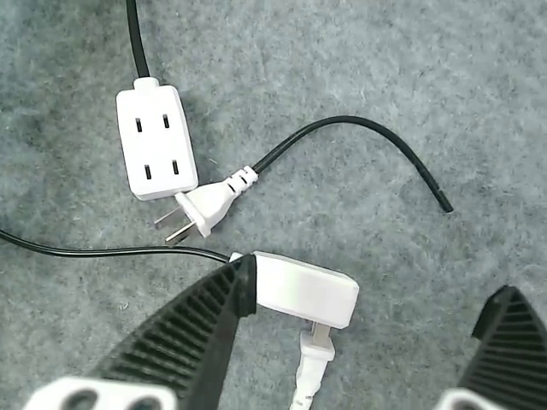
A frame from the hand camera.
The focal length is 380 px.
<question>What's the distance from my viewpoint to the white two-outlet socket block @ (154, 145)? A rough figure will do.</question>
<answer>17 centimetres.</answer>
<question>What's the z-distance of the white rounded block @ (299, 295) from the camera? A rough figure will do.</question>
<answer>16 centimetres.</answer>
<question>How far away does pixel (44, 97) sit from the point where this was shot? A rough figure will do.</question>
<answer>19 centimetres.</answer>
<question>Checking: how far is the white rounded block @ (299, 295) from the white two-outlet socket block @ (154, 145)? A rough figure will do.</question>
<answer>9 centimetres.</answer>
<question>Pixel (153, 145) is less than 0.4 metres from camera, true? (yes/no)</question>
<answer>Yes.</answer>
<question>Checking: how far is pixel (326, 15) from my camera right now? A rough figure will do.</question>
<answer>21 centimetres.</answer>
